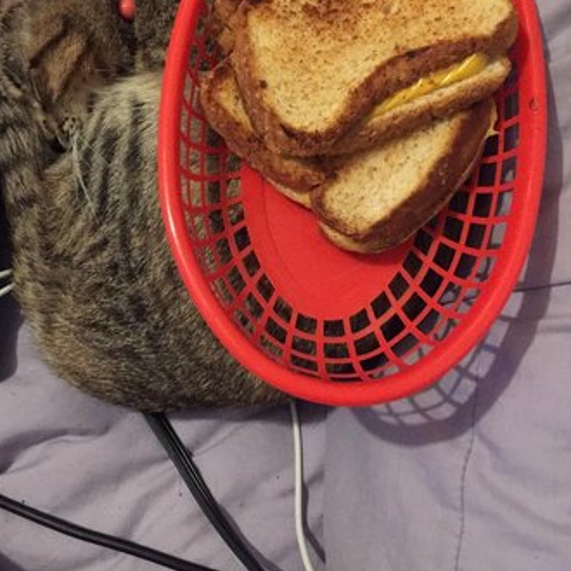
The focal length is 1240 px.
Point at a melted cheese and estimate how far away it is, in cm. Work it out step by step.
Location: (435, 82)
Edge pixels: (371, 113), (487, 57)
Size in the image = sqrt((487 - 371)^2 + (113 - 57)^2) = 129 px
Real size ≈ 5.0 cm
Distance from the camera = focal length * real size / size in the image = 1240 * 5.0 / 129 = 48.1 cm
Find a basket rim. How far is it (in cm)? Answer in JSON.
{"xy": [526, 141], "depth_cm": 49.8}
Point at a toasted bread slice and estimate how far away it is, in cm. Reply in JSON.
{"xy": [350, 6], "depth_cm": 50.0}
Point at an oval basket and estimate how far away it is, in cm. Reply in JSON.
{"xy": [284, 246], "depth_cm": 54.4}
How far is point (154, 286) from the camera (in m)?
0.55
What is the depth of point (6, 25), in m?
0.58
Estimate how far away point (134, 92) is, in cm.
58.8
